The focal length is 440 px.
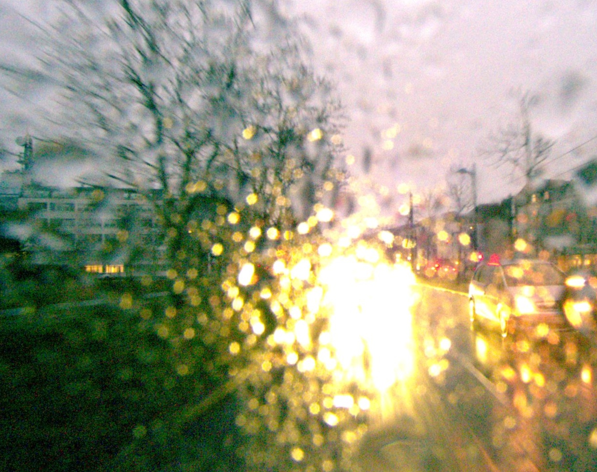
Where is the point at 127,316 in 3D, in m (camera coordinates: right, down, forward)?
(-5.27, 2.63, 15.08)

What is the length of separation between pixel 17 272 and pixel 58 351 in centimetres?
4337

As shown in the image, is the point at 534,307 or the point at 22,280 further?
the point at 22,280

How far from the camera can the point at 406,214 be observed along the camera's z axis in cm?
4559

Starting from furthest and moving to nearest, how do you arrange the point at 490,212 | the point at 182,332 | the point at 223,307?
the point at 490,212, the point at 223,307, the point at 182,332

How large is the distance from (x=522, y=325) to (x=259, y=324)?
6.72 m

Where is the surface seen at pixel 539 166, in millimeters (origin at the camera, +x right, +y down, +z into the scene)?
(8855, -2570, 15091)

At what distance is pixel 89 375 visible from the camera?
7.18m

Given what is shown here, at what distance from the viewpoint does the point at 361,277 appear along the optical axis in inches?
719

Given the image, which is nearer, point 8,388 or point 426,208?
point 8,388

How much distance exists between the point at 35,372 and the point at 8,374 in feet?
1.19

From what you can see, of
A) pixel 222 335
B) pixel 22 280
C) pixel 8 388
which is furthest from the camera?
pixel 22 280

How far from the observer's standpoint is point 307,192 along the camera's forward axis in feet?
99.5

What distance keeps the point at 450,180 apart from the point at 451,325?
56.7 ft

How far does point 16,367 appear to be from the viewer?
781cm

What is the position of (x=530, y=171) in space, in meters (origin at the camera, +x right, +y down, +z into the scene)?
(8.57, -2.40, 15.24)

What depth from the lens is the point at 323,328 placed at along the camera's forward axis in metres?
12.2

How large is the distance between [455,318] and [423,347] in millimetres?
4227

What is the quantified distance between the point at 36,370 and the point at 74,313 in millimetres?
9476

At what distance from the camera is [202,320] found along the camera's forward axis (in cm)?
1333

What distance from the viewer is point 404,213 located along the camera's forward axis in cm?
4558

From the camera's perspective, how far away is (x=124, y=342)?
10047 mm

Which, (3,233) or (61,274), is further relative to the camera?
(61,274)
